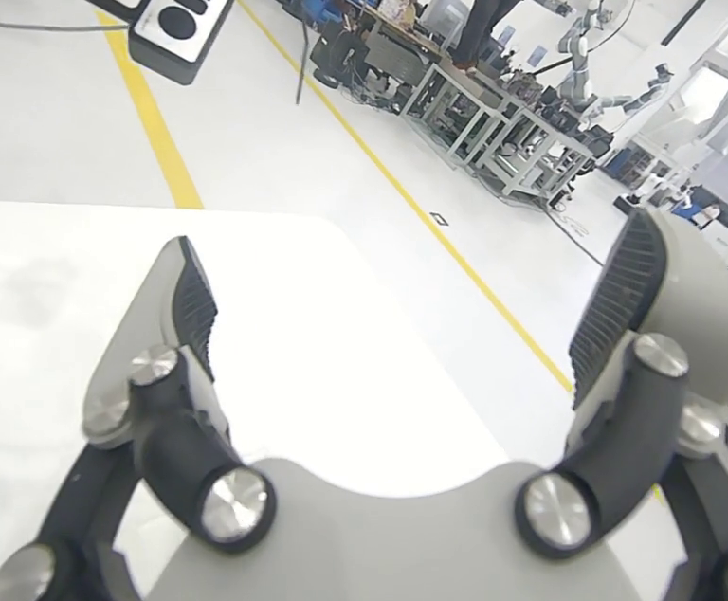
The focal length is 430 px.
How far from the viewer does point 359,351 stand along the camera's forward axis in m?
0.528

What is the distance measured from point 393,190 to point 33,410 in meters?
2.491

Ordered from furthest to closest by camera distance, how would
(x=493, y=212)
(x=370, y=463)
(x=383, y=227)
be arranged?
(x=493, y=212)
(x=383, y=227)
(x=370, y=463)

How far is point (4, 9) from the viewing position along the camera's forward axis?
171.4 cm

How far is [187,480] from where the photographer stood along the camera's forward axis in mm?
72

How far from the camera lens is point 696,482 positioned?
0.070 metres

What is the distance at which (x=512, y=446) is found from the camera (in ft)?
5.382

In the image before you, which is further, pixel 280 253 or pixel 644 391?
pixel 280 253

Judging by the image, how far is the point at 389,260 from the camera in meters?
2.059

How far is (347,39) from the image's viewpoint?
3.326 meters

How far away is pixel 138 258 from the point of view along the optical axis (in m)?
0.446

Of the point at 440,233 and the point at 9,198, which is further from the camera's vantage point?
the point at 440,233

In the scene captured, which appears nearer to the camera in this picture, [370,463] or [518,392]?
[370,463]

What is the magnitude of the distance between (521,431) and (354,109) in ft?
8.987

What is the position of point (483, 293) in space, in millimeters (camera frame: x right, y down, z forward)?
(671, -60, 2340)

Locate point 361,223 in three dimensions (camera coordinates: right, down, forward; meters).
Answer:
(-0.004, -0.414, 2.151)

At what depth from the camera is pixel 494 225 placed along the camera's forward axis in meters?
3.222

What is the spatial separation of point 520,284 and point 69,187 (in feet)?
7.789

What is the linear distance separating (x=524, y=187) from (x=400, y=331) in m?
3.824

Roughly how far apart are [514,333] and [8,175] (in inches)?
83.17

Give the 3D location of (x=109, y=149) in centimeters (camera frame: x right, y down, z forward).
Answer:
(-91.7, -55.9, 152.6)

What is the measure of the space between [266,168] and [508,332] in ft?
4.830

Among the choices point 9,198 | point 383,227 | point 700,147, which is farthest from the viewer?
point 700,147
